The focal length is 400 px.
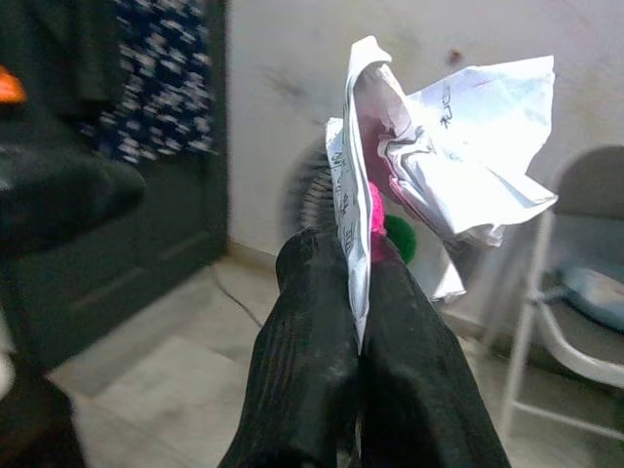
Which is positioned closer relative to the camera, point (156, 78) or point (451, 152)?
point (451, 152)

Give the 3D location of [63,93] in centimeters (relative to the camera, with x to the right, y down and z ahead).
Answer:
(-54.7, -30.2, 88.0)

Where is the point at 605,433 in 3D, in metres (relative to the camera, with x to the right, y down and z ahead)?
(0.645, 0.445, 0.871)

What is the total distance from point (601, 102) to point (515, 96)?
109.5 cm

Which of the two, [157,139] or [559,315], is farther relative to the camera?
[157,139]

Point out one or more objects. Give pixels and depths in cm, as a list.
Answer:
- paper [439, 166]: 10.5 cm

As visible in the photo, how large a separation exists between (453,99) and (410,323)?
8.4 cm

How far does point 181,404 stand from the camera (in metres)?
0.98

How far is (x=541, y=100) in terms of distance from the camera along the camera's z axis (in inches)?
4.25

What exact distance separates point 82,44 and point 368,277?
985 millimetres

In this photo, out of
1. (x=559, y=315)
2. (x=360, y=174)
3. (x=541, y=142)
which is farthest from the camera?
(x=559, y=315)

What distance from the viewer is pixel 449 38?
3.372ft

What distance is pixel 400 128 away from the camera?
0.11 m

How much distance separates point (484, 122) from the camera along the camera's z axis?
114 mm

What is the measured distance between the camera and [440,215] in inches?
3.77

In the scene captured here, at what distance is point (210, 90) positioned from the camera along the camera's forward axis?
45.91 inches

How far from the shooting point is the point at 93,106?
35.90 inches

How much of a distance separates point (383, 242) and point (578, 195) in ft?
3.31
